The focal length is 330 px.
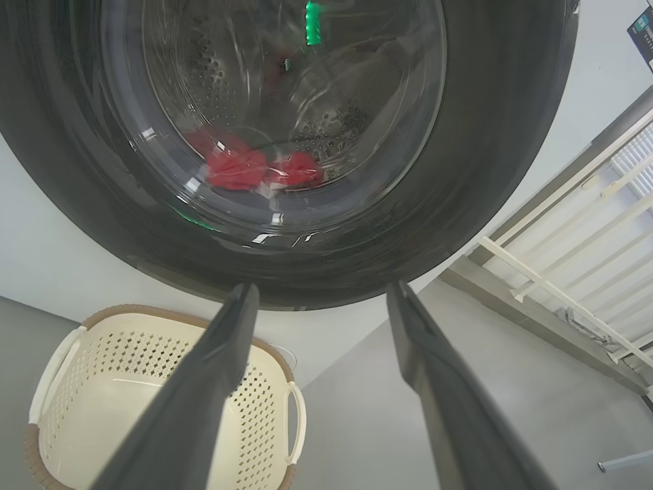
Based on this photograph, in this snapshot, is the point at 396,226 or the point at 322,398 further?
the point at 322,398

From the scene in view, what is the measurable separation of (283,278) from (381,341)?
63.6 cm

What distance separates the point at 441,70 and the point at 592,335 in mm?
2190

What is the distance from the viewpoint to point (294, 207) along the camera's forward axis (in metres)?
0.411

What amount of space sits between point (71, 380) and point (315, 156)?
0.416 meters

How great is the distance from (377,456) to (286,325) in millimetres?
382

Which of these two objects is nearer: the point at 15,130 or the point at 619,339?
the point at 15,130

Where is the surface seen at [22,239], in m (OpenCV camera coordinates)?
(-0.372, -0.007, 0.388)

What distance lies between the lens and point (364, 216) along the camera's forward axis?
0.365 meters

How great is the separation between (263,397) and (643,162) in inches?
68.88

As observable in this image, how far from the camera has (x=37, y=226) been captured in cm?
37.7

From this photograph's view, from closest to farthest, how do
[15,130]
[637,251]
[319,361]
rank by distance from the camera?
1. [15,130]
2. [319,361]
3. [637,251]

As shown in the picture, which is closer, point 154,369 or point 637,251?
point 154,369

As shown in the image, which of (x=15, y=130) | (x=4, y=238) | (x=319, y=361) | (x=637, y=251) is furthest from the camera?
(x=637, y=251)

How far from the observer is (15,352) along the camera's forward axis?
17.32 inches

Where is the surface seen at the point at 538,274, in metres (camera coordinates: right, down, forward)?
(1.097, 0.154, 1.706)

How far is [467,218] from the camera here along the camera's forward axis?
335 millimetres

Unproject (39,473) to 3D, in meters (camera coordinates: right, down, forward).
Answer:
(-0.253, 0.201, 0.276)

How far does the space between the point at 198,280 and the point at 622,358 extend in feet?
8.053

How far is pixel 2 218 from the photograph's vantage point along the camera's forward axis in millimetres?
367

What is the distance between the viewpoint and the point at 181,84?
35.6cm

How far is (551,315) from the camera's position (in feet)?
5.843

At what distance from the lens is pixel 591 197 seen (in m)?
1.462
